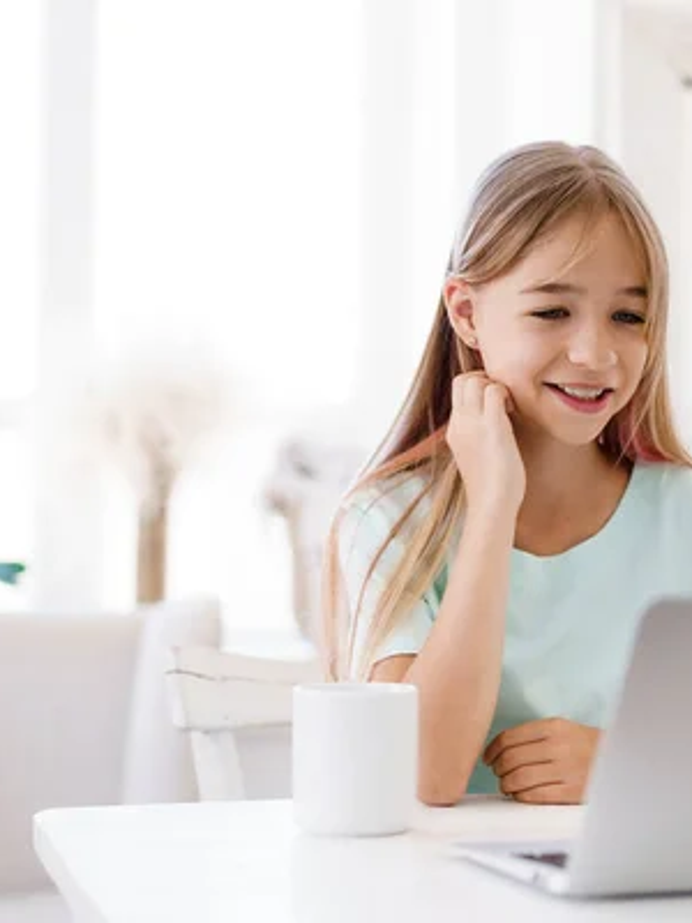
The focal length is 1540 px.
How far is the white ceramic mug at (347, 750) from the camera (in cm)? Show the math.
Endpoints: (354, 683), (354, 836)
True size ≈ 8.6 cm
Size in the image = 836 − 683 = 153 px
Depth = focal length × true size ÷ size in the image = 1540 × 8.6 ÷ 153 = 86.6 cm
